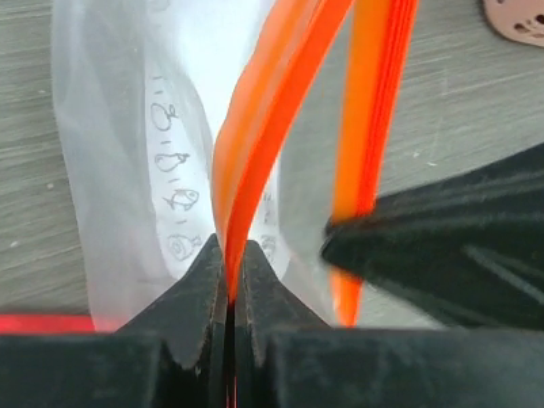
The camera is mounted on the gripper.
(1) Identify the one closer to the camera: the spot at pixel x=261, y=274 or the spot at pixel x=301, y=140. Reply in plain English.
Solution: The spot at pixel x=261, y=274, by the look of it.
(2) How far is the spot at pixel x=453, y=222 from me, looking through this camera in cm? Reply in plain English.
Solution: The depth is 13.2 cm.
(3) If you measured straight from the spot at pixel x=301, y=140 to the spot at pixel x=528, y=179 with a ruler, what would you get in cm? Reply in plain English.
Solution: Just about 28.9 cm.
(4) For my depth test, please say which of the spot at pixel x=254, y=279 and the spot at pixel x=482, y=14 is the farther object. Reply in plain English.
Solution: My answer is the spot at pixel x=482, y=14.
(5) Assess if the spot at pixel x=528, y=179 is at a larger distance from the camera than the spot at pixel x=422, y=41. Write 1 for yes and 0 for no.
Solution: 0
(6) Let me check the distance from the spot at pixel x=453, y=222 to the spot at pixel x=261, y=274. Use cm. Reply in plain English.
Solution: Approximately 5.1 cm.
